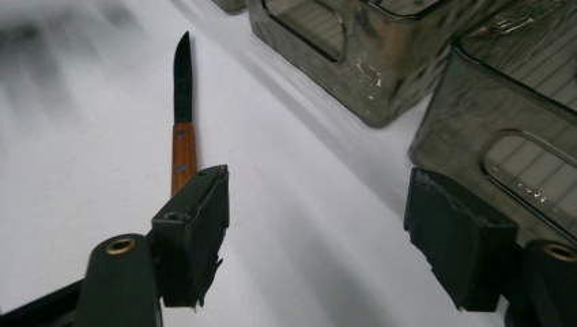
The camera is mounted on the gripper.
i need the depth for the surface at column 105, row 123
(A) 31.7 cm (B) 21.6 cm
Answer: B
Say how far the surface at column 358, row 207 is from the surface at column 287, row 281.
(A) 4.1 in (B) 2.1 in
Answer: B
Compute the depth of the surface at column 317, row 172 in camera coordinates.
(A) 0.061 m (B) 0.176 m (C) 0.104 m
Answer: B
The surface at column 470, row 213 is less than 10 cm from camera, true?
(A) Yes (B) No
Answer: A
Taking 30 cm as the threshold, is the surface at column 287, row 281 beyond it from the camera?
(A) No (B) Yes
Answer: A
